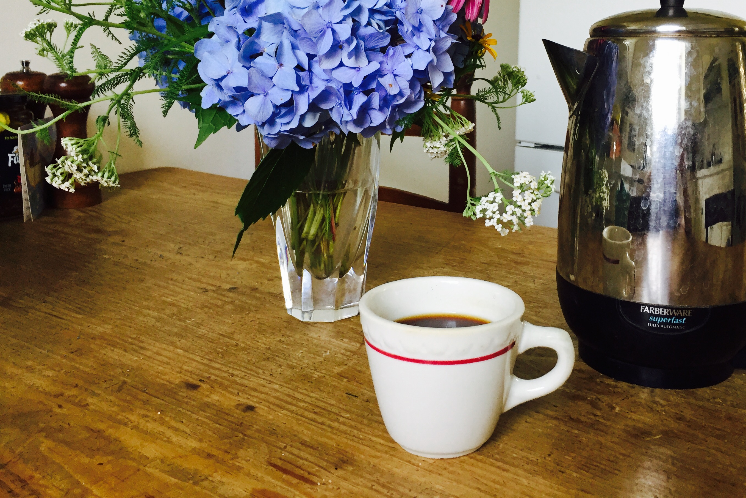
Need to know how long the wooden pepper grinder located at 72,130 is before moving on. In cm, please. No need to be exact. Best guess, 16cm.
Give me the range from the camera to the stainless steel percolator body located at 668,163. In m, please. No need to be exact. Roughly 0.52m.
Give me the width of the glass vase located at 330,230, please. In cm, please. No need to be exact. Just about 8cm.
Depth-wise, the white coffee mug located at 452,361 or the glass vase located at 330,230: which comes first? Looks like the white coffee mug.
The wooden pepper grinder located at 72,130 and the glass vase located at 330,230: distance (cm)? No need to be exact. Somewhere around 54cm.
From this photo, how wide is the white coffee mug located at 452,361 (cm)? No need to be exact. About 10cm.
